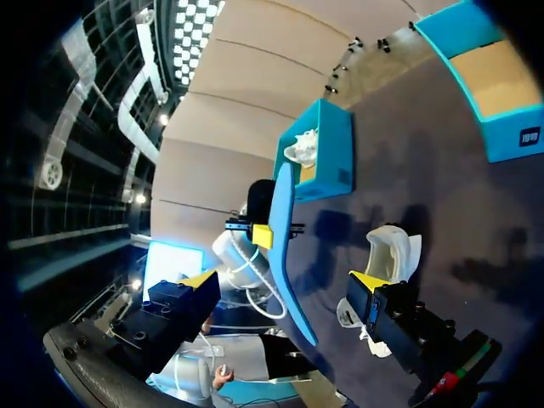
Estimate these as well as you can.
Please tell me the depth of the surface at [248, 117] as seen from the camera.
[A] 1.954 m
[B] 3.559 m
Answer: [A]
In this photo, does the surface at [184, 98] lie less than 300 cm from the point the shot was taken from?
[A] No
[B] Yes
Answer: [B]
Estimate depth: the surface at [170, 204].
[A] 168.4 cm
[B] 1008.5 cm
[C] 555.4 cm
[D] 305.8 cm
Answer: [A]
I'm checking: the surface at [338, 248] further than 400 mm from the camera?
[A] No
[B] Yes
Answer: [B]
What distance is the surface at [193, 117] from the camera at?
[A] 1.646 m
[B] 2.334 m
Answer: [A]
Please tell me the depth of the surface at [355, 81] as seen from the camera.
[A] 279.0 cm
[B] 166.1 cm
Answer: [B]
